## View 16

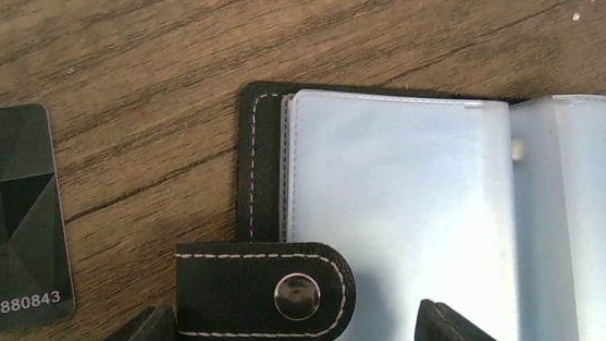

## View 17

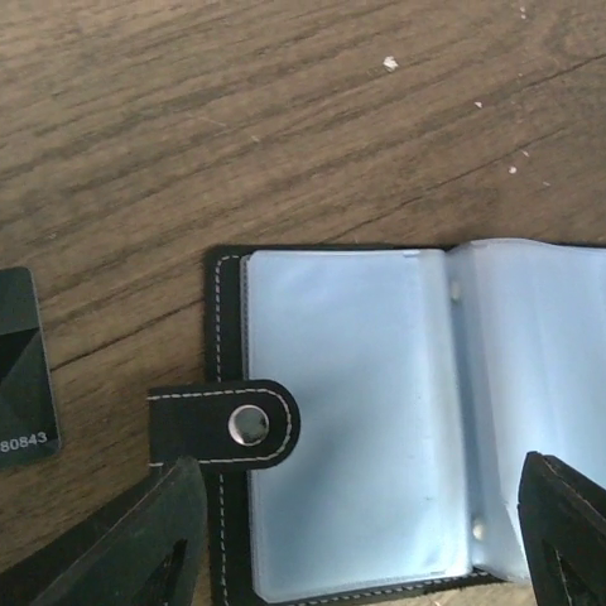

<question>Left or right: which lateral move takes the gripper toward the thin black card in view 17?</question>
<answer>Left</answer>
